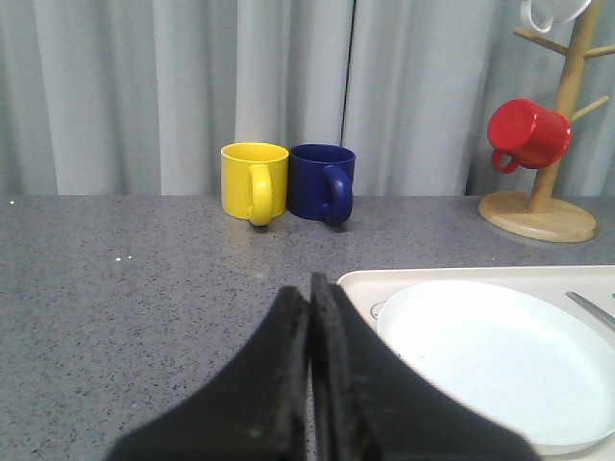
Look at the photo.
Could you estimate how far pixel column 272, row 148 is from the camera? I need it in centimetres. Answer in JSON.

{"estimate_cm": 64.7}

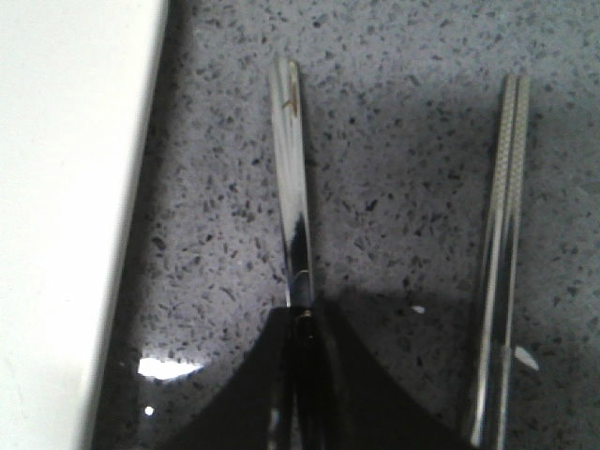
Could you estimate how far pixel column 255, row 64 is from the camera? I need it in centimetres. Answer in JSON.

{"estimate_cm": 13.7}

